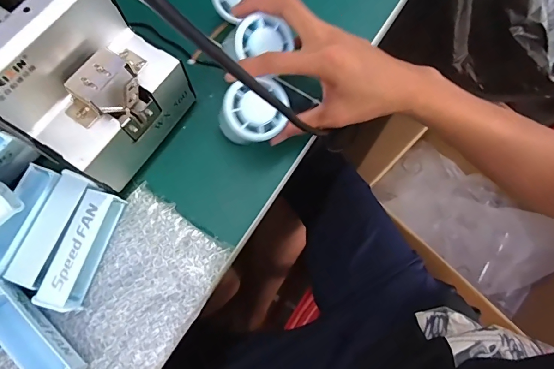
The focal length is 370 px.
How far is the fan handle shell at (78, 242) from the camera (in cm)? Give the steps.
Endpoints: (112, 195), (53, 311)
Real size ≈ 11.6 cm
Size in the image = sqrt((112 - 53)^2 + (311 - 195)^2) = 130 px
Depth = focal length * real size / size in the image = 370 * 11.6 / 130 = 33.0 cm
